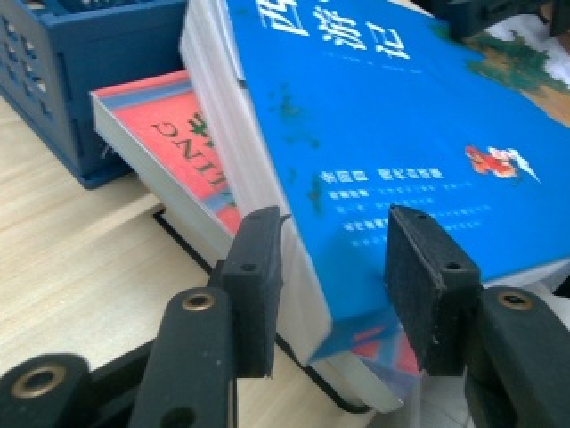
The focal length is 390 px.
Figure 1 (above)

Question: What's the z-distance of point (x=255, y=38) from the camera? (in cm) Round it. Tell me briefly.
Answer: 17 cm or so.

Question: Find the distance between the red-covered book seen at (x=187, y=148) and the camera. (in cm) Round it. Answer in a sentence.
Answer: The depth is 16 cm.

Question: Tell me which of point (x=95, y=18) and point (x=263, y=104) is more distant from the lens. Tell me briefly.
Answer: Farther: point (x=95, y=18)

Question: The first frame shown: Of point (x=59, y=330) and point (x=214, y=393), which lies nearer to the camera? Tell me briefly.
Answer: Point (x=214, y=393).

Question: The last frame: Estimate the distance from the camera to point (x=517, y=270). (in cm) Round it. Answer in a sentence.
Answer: It's 15 cm away.

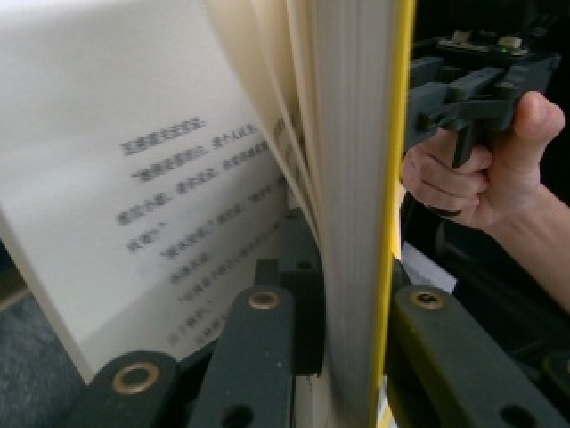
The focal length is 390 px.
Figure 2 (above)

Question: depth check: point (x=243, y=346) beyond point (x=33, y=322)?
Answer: no

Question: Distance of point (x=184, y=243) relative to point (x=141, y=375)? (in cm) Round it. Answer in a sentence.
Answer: They're about 5 cm apart.

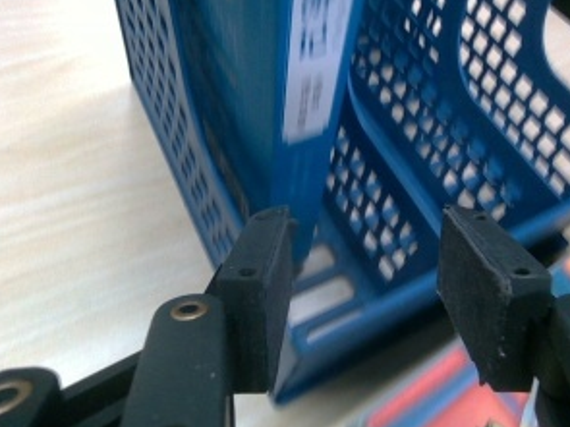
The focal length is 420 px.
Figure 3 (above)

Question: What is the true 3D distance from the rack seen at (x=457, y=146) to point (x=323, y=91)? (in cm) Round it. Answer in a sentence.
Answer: It comes to 16 cm.

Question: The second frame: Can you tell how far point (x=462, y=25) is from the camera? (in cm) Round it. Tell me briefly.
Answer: Approximately 23 cm.

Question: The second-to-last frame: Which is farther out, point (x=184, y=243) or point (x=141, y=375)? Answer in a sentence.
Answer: That would be point (x=184, y=243).

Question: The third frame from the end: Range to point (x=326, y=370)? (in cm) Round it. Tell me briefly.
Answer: Approximately 18 cm.

